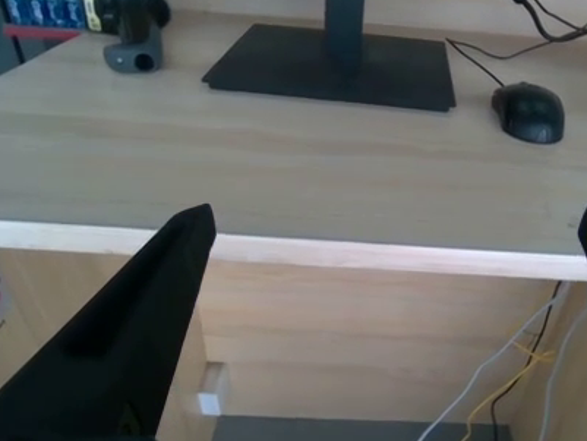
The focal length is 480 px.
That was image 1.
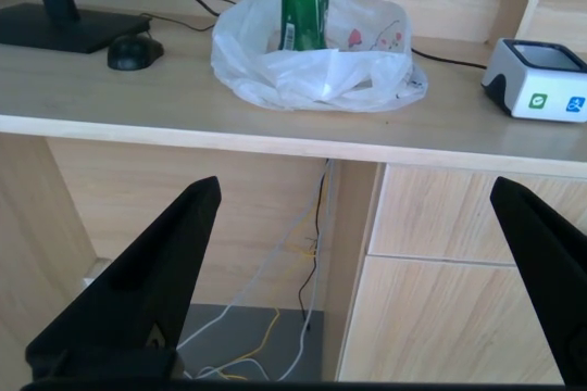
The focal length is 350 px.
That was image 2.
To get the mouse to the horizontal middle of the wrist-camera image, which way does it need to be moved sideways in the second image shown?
Right.
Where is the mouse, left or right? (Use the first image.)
Right.
